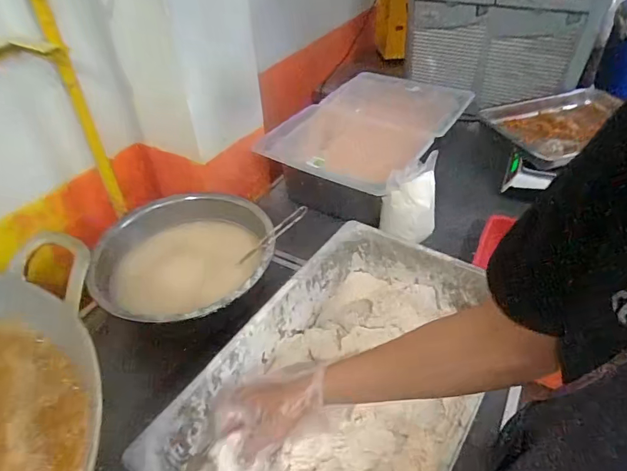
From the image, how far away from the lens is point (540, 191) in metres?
1.02

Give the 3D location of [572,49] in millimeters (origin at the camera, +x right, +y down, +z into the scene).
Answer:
(700, -503, 1142)

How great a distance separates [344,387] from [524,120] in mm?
969

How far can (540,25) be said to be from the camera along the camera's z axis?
1136 mm

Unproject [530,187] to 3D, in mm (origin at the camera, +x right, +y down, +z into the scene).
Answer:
(529, -117, 1032)

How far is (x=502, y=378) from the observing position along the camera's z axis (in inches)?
16.43

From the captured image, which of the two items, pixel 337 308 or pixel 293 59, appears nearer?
pixel 337 308

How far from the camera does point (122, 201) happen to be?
864mm

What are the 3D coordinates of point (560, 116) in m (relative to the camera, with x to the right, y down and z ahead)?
(0.660, -0.316, 1.128)

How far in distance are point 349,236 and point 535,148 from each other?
1.913ft

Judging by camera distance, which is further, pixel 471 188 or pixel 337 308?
pixel 471 188

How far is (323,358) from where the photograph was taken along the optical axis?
27.70 inches

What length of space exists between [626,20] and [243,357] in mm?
1440

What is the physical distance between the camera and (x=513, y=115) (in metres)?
1.15

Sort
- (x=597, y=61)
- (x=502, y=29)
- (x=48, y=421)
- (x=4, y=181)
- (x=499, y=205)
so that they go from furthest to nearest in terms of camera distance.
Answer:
(x=597, y=61)
(x=502, y=29)
(x=499, y=205)
(x=4, y=181)
(x=48, y=421)

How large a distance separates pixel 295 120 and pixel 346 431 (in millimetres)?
780

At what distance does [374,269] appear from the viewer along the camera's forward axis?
82.8cm

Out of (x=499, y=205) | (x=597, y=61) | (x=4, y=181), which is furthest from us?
(x=597, y=61)

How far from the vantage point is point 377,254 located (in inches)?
31.69

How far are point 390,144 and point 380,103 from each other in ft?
0.45

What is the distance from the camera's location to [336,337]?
0.72m

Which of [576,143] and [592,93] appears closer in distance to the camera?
[576,143]

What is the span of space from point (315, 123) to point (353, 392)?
2.612 ft
